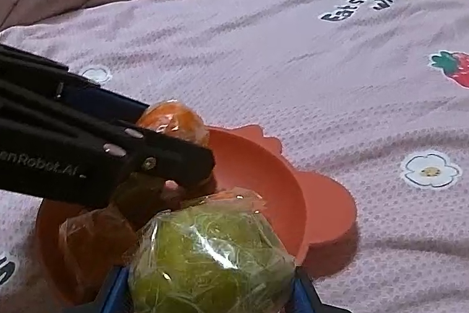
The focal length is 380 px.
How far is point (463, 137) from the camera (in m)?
0.194
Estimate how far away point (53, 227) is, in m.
0.197
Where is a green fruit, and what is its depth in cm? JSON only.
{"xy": [210, 269], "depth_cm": 9.7}
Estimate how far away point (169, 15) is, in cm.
37.2
